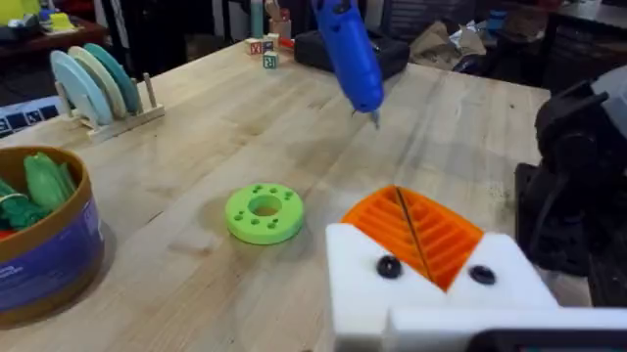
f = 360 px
distance camera to the bucket at <69, 244> (inches): 11
the lime-green disc at <264, 212> distance from viewpoint (inches): 16
nearest to cam (the spot at <236, 21>|the plate rack at <127, 124>): plate rack at <127, 124>
